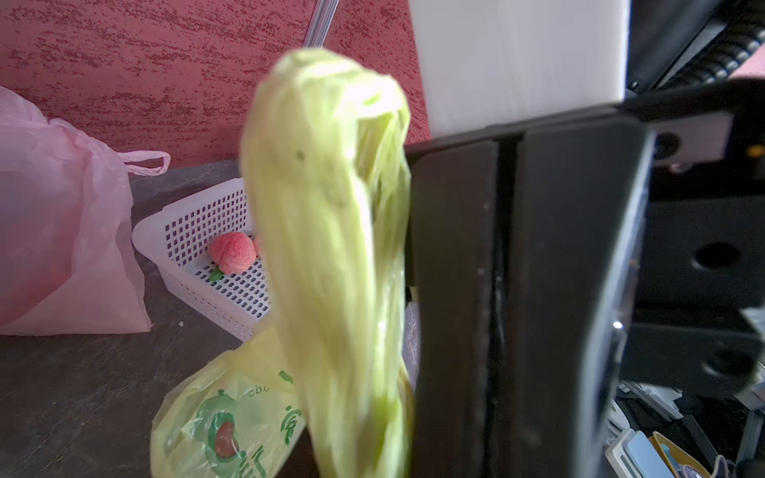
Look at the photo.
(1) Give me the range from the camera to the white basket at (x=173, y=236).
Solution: ~374 millimetres
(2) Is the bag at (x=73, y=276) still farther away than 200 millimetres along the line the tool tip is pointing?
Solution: no
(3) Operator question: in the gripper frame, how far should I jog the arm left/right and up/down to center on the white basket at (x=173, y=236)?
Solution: left 286 millimetres / down 80 millimetres
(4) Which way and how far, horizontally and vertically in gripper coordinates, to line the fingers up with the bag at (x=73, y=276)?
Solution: left 294 millimetres / down 59 millimetres
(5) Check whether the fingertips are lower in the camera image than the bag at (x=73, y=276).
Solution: yes
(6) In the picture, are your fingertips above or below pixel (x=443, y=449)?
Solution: above
